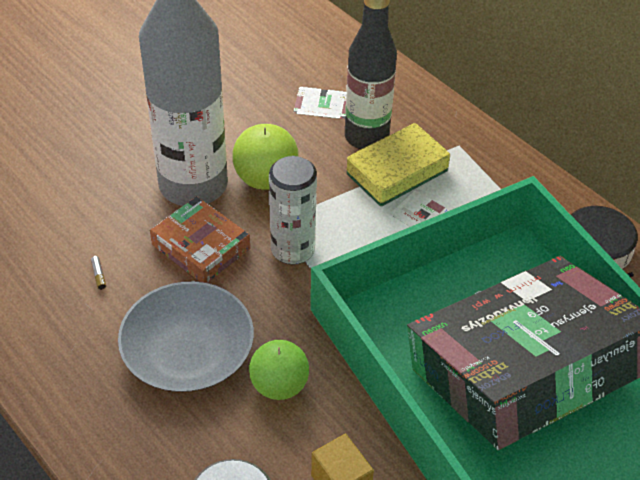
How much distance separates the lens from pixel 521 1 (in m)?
1.724

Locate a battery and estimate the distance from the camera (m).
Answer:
(98, 273), 1.246 m

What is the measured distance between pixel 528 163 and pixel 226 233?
412 millimetres

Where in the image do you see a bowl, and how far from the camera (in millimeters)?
(185, 336), 1198 millimeters

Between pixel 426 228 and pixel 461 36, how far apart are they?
2.490 feet

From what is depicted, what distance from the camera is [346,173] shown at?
1371 millimetres

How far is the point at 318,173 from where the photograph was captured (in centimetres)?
137.6

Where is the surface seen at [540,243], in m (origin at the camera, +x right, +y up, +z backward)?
(0.266, -0.004, -1.297)

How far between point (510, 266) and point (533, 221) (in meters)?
0.065

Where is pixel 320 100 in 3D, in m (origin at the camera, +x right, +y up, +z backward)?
(0.001, 0.190, -1.467)

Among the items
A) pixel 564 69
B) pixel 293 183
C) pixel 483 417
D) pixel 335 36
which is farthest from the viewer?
pixel 564 69

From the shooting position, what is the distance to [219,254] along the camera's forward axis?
1246mm

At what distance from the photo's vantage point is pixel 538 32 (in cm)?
172.9

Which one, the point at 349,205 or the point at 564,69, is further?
the point at 564,69

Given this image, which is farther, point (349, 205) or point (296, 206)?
point (349, 205)

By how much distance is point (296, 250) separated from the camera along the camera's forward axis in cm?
124.8

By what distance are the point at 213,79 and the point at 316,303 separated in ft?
0.907

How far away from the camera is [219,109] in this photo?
125.0cm

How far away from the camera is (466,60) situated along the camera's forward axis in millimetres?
1905
